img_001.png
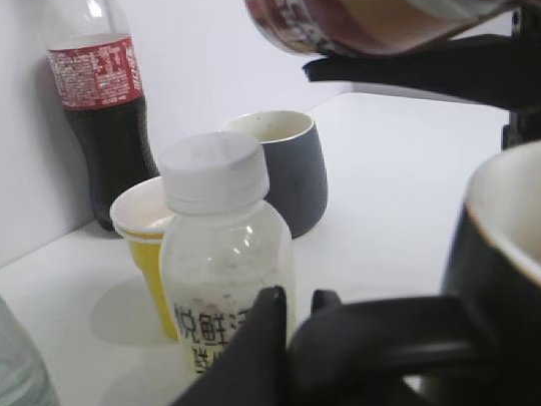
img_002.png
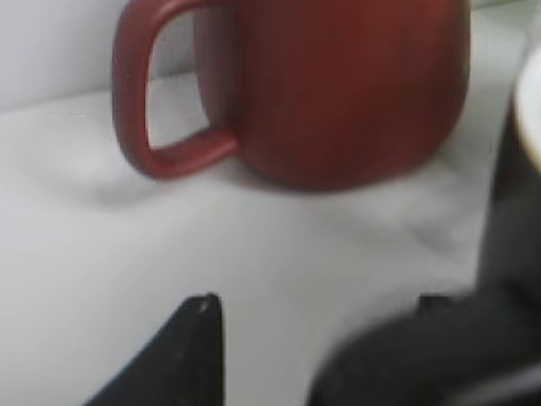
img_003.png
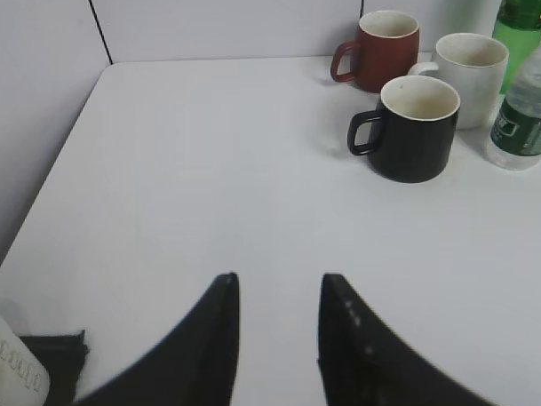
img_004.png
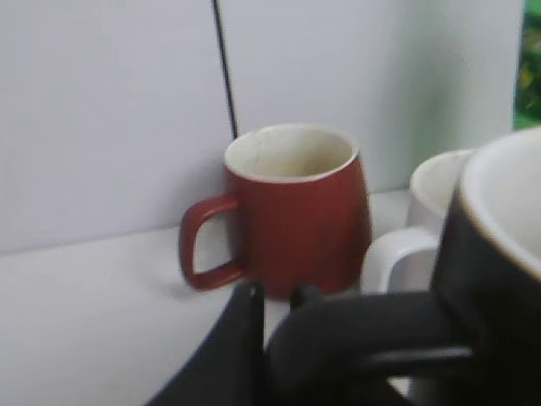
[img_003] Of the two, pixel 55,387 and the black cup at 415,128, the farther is the black cup at 415,128.
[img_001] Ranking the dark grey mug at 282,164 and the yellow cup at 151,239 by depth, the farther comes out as the dark grey mug.
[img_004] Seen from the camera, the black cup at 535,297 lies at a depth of seven centimetres.
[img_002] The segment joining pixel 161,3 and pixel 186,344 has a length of twelve centimetres.
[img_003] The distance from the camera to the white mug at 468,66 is forty-nine centimetres.
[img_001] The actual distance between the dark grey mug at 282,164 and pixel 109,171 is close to fifteen centimetres.
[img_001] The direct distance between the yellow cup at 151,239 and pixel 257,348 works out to nineteen centimetres.
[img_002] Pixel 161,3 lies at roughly nineteen centimetres from the camera.
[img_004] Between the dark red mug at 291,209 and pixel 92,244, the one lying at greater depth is pixel 92,244.
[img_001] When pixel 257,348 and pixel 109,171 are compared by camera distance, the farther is pixel 109,171.
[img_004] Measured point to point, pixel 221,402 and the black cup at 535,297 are four centimetres apart.
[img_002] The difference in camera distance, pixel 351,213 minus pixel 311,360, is four centimetres.
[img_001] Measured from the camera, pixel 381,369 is seven centimetres away.
